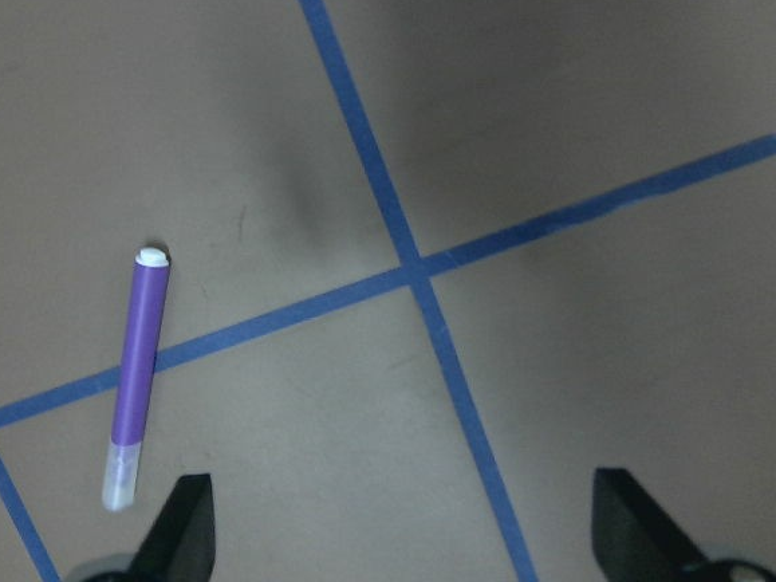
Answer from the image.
The horizontal offset in the image from the tool tip to the purple pen seen at (152, 263) is 4.2 in left.
The TCP, moving up or down in the tool frame to center on the purple pen seen at (152, 263), needs to go 1.6 in up.
Moving straight along its axis, the tool tip reaches the level of the purple pen seen at (152, 263) after 5.4 in.
